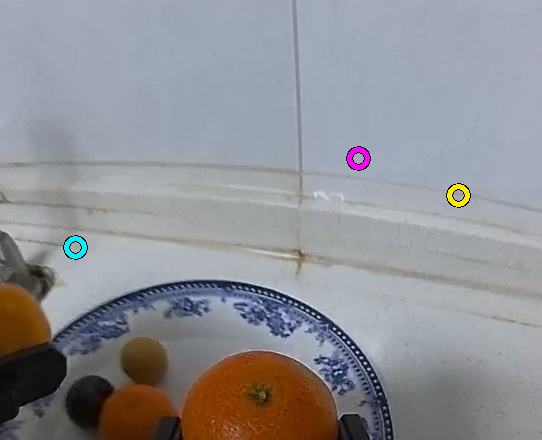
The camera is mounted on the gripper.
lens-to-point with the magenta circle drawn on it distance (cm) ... 30.0
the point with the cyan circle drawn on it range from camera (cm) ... 37.7
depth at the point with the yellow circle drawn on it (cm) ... 29.0
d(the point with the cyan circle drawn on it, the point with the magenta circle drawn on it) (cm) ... 25.2
